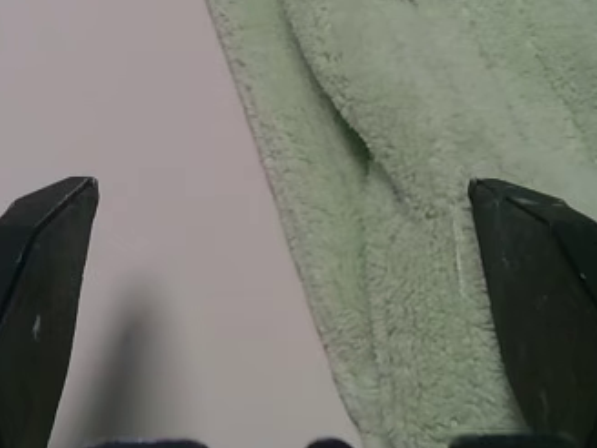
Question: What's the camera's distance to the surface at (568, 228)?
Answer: 10.1 centimeters

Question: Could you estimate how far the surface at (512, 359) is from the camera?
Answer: 11.3 centimeters

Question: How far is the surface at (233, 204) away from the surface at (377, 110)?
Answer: 3.8 centimeters

